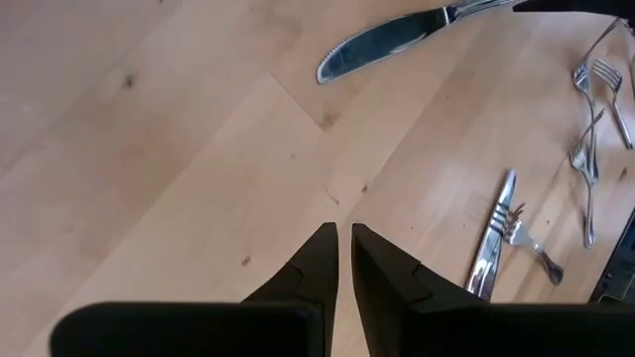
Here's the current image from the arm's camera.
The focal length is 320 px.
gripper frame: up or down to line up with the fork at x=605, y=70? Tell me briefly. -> It's up in the gripper's frame.
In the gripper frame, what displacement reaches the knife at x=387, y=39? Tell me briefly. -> Go 0.029 m right, 0.070 m up and 0.112 m forward.
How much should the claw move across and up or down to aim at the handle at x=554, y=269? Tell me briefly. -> Slide 0.252 m right and 0.159 m down.
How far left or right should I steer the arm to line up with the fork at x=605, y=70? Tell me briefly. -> Looks like 0.296 m right.
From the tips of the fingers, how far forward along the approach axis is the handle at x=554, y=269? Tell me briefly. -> Roughly 0.207 m.
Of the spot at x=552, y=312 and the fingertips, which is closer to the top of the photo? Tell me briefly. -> The fingertips are nearer the top of the photo than the spot at x=552, y=312.
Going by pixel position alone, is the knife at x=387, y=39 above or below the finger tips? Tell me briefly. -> The knife at x=387, y=39 appears above the finger tips in the shot.
